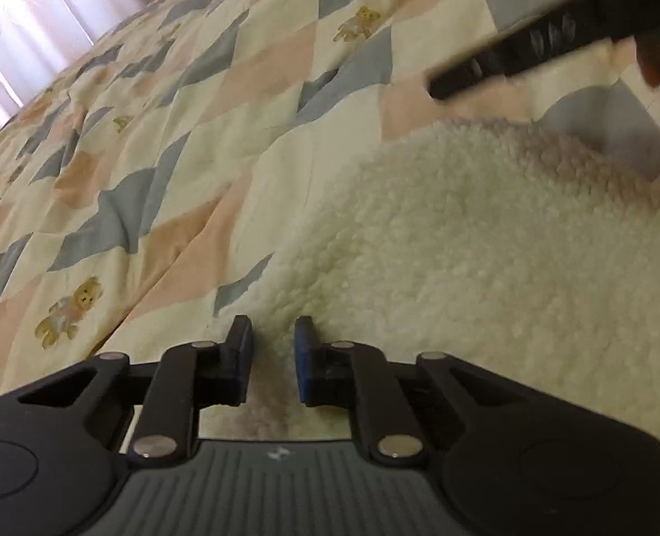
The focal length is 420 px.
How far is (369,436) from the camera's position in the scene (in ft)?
0.23

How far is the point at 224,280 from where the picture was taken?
0.982ft

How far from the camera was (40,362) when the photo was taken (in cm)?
29.8

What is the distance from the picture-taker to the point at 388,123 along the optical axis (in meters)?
0.31

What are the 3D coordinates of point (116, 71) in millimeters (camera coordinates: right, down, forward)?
(-447, -414, 738)

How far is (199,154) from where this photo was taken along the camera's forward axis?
1.347 feet

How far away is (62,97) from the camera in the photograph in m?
0.76

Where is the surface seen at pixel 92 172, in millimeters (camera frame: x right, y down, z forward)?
(-307, -120, 475)

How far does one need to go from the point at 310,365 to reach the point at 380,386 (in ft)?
0.07

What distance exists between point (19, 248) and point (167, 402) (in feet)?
1.58

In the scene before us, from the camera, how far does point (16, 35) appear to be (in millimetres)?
1101

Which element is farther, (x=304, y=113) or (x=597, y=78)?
(x=304, y=113)

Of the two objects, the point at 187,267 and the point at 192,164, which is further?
the point at 192,164

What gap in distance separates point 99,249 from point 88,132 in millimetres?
304

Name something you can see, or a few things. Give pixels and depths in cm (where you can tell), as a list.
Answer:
- cream fleecy garment (484,260)
- patchwork bedspread (119,147): 48.7 cm

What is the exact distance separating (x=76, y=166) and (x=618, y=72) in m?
0.65

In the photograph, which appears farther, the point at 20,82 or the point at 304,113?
the point at 20,82

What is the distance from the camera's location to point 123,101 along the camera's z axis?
23.28 inches
